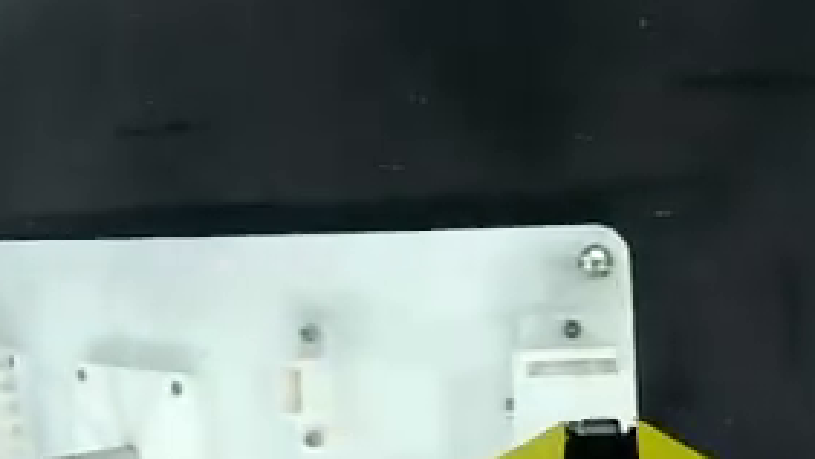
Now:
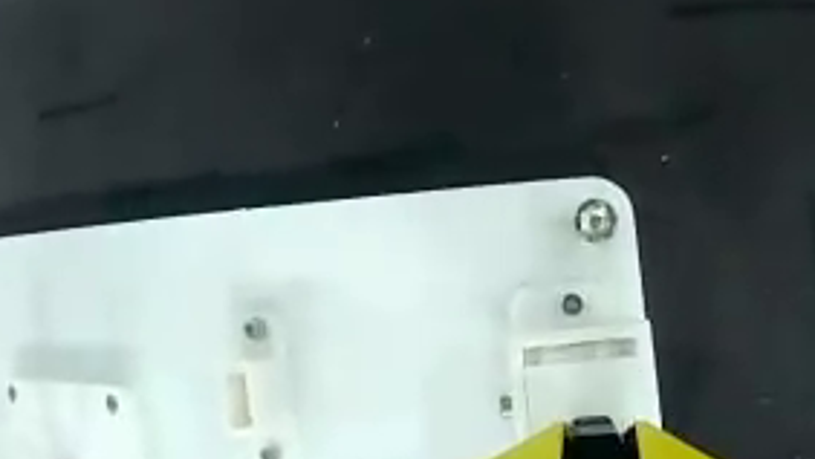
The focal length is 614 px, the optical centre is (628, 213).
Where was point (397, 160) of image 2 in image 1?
[436, 200]
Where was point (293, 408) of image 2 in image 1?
[337, 400]
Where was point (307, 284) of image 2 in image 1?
[355, 299]
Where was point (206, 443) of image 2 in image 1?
[258, 425]
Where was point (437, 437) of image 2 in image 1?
[454, 431]
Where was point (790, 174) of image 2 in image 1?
[770, 230]
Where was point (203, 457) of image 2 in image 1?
[253, 437]
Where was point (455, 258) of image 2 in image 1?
[480, 286]
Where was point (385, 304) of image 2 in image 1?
[420, 320]
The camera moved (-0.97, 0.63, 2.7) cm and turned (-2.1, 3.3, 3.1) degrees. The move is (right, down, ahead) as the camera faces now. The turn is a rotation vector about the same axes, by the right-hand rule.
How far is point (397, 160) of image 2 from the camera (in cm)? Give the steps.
Same point in image 1: (436, 200)
Lens distortion: too large to triangulate
Depth by eye ≈ 14.0 cm
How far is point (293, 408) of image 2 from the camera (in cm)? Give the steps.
Same point in image 1: (337, 400)
Lens distortion: too large to triangulate
Depth by eye ≈ 12.5 cm
